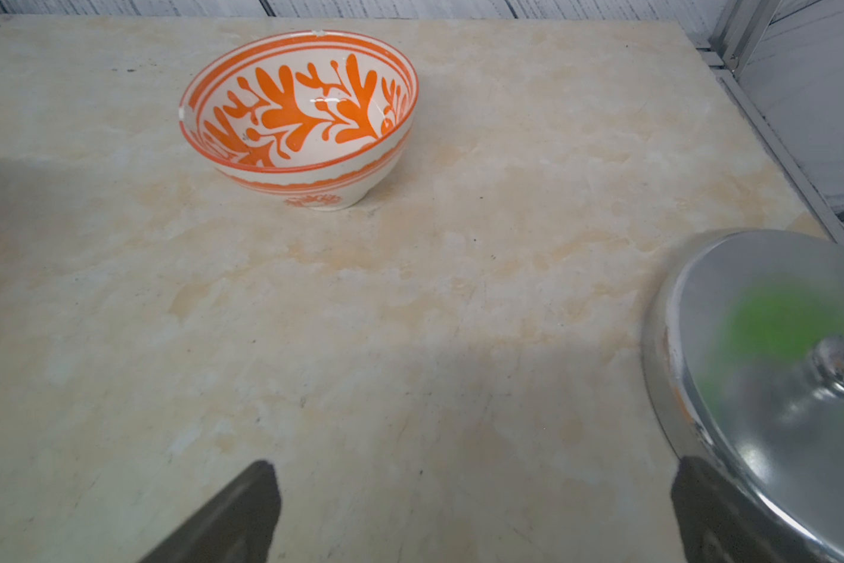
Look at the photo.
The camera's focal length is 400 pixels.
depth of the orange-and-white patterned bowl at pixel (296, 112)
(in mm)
Its depth is about 237 millimetres.
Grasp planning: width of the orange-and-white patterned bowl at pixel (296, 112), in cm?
Approximately 11.1 centimetres.
